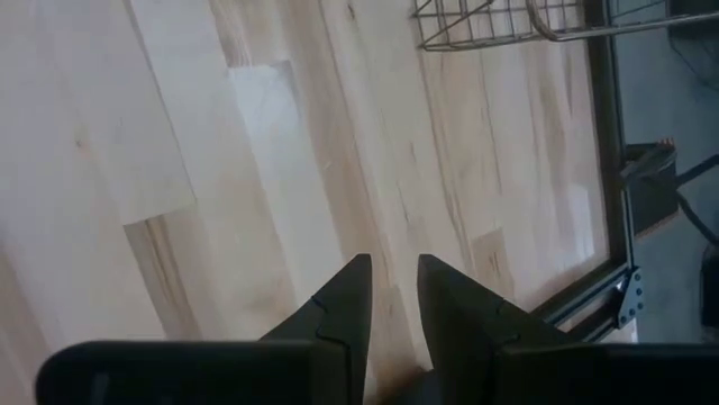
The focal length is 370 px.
Judging by eye, the point at [506, 116] is 0.360 meters from the camera.
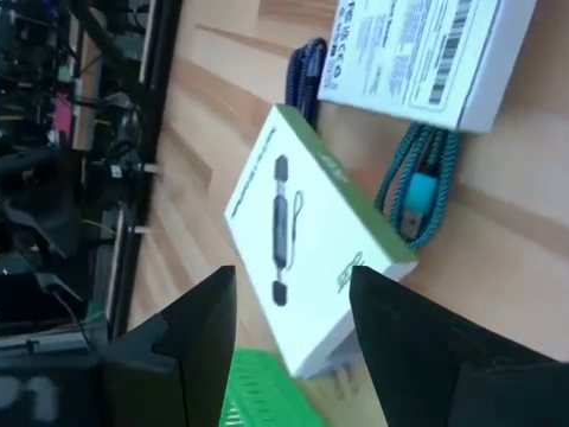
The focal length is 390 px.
Judging by eye, the point at [491, 401] is 0.054 meters from the camera.
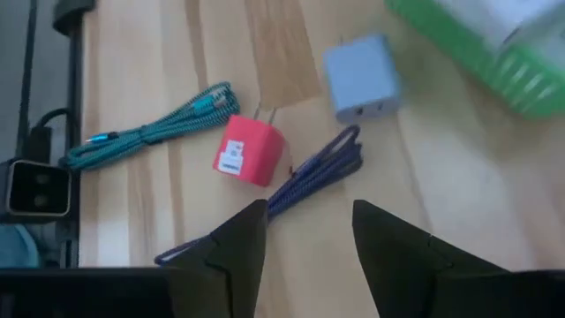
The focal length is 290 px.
Judging by eye, the point at [140, 222] is 0.231 meters from the camera.
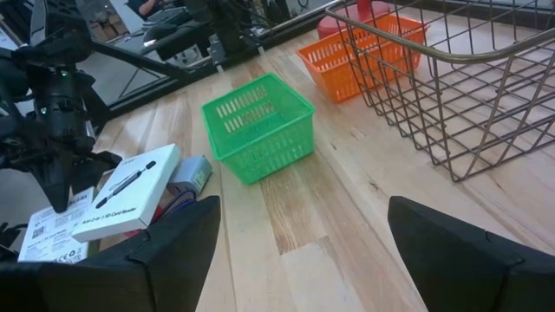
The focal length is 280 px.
Judging by eye, the point at [93, 182] is 0.386 meters from the camera.
